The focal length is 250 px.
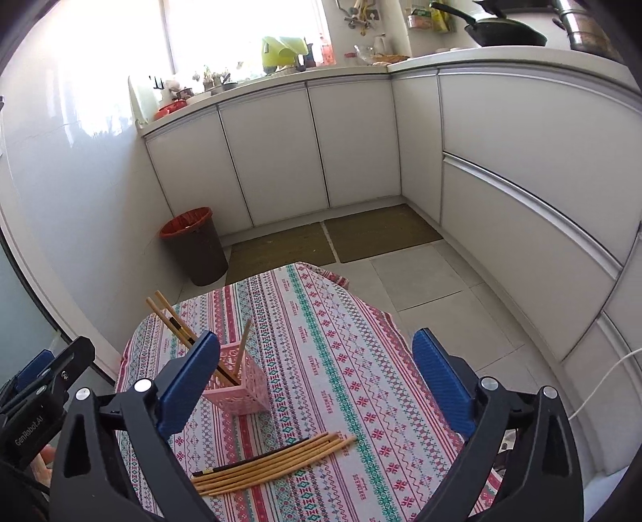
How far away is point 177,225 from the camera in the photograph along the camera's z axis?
1020 mm

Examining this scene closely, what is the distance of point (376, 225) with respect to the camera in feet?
3.88

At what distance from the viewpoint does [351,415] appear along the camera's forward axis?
0.993 feet

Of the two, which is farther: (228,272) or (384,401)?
(228,272)

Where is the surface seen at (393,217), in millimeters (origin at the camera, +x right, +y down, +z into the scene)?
(392, -246, 1212)

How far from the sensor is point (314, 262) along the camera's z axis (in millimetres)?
1048

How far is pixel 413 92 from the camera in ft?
2.49

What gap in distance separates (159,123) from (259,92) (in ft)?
1.56

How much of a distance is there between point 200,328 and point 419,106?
104.0cm

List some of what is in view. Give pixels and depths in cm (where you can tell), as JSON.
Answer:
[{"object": "white cable", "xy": [595, 389]}, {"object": "pink perforated basket", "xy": [240, 392], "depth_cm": 26.9}]

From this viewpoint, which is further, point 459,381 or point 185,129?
point 185,129

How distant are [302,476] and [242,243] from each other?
45.94 inches

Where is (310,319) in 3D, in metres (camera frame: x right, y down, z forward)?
(-0.013, 0.103, 0.466)

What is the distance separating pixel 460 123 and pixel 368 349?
71.8cm

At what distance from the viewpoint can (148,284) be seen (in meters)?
0.80

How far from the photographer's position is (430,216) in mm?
1016

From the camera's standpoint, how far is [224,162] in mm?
1004

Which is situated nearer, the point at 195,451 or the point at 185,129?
the point at 195,451
